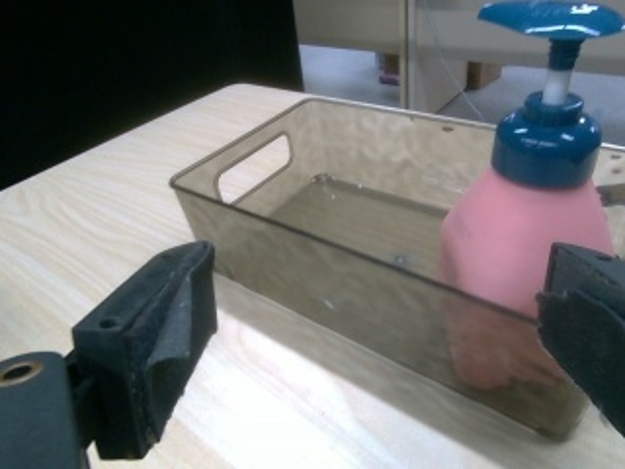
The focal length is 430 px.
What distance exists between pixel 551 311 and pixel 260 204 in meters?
0.280

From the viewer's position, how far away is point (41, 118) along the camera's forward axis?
93.9 cm

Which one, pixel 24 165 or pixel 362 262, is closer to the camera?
pixel 362 262

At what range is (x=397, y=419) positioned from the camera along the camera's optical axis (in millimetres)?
213

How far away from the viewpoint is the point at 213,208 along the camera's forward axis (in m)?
0.255

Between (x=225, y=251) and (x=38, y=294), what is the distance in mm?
161

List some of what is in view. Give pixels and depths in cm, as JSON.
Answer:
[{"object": "bottle", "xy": [520, 243], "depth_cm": 15.6}]

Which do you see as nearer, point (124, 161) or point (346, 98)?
point (124, 161)

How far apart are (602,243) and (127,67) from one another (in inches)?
46.67

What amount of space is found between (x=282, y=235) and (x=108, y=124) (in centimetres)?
103.4

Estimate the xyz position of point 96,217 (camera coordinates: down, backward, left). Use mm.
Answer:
(-15, -407, 201)

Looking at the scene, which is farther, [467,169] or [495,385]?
[467,169]

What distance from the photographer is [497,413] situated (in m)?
0.206

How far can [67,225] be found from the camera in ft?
1.320

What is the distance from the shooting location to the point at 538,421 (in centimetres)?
19.3

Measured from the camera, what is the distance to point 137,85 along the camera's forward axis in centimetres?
114.1

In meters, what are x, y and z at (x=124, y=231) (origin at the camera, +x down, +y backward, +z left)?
(-0.003, -0.381, 0.164)

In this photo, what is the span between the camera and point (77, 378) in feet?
0.221
